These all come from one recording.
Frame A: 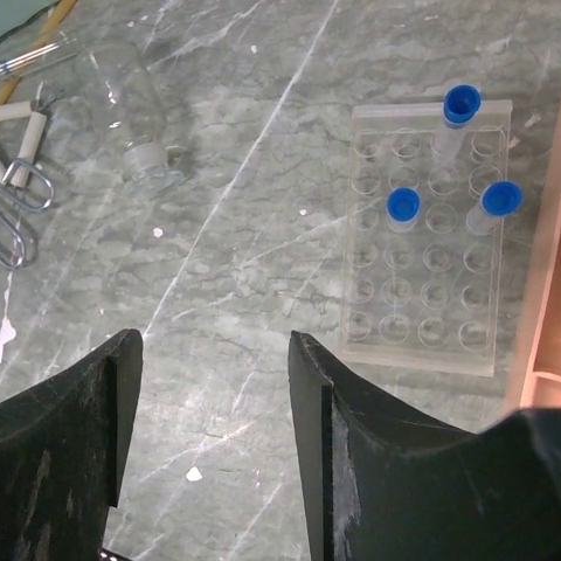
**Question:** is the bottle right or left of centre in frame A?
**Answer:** Left

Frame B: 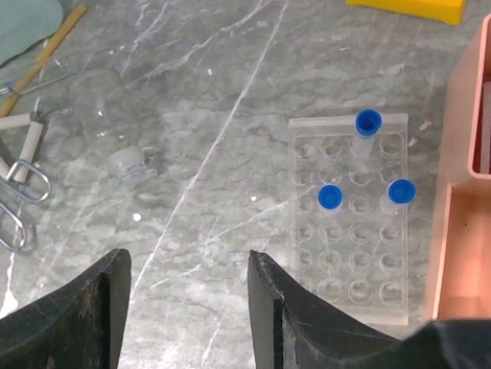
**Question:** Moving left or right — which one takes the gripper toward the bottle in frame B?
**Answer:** Left

